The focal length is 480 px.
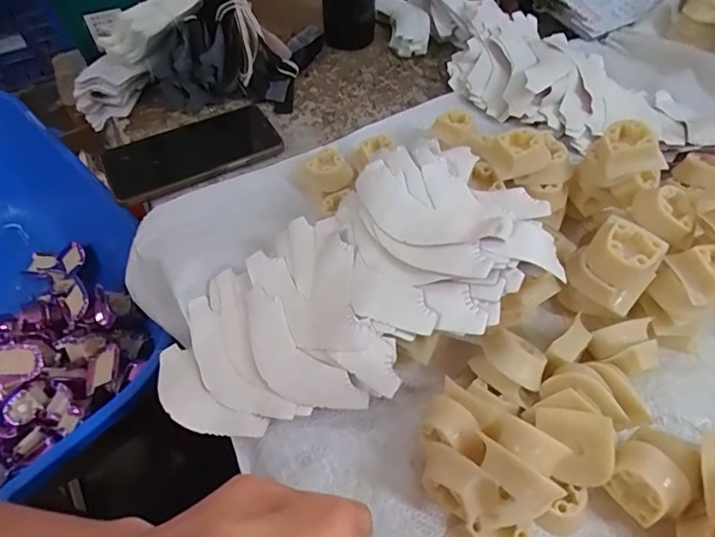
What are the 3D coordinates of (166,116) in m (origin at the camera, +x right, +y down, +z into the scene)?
(-0.205, -0.164, 0.504)

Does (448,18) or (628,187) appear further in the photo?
(448,18)

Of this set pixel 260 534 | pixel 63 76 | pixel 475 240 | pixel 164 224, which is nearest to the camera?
pixel 260 534

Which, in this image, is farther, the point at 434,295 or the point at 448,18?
the point at 448,18

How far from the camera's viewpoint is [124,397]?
0.424 metres

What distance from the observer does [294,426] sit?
32.1cm

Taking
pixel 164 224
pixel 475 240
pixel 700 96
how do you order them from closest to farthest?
pixel 475 240 → pixel 164 224 → pixel 700 96

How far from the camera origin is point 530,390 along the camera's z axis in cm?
30.4

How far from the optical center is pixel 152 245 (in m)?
0.408

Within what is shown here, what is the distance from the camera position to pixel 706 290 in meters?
0.302

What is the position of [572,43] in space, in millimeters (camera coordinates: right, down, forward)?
(257, -271, 563)

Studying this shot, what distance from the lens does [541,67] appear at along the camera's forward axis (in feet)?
1.578

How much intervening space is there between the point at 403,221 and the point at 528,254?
7.9cm

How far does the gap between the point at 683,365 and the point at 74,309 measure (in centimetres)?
61.1

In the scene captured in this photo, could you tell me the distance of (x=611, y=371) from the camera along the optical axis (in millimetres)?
306

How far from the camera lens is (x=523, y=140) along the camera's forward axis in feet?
1.179

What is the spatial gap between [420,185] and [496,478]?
0.589 ft

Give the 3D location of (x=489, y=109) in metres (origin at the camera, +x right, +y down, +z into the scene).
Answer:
(0.138, -0.168, 0.498)

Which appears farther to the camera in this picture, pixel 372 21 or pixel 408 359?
pixel 372 21

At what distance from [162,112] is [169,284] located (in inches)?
8.83

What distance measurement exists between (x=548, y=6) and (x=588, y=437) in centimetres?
52.9

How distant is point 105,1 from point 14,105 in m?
0.254

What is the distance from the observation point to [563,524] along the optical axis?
0.933 feet
